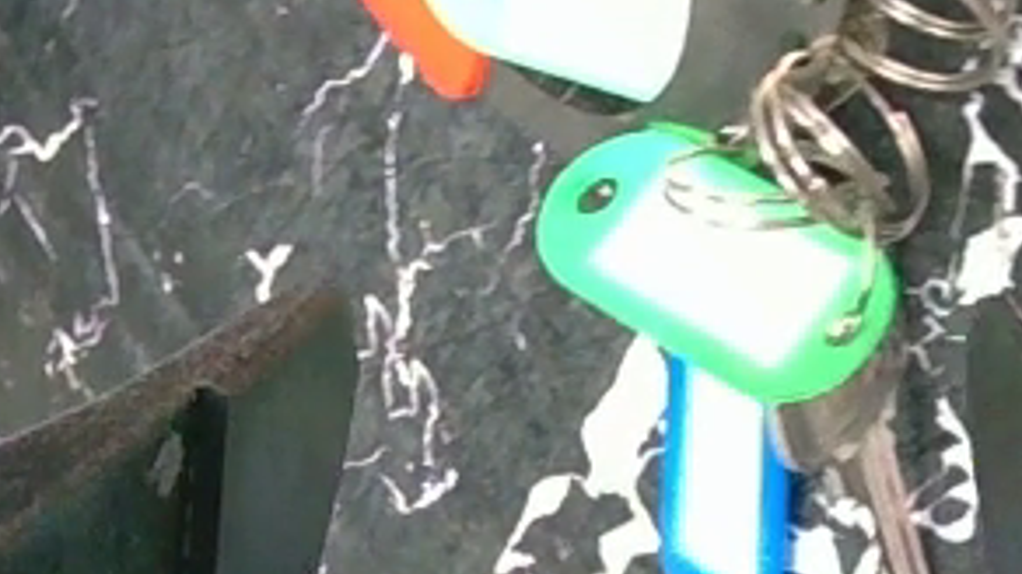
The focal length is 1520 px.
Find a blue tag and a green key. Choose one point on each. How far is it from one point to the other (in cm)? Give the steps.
Blue tag: at (722, 516), depth ≈ 20.3 cm
Green key: at (670, 236), depth ≈ 16.6 cm
Gap across the image ≈ 4.0 cm
Depth gap = 20.3 - 16.6 = 3.7 cm
Straight-line distance = √(gap across the image² + depth gap²) = √(4.0² + 3.7²) = 5.4 cm
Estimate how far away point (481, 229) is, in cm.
22.6
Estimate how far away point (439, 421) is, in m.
0.24
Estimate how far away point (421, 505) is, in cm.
25.4
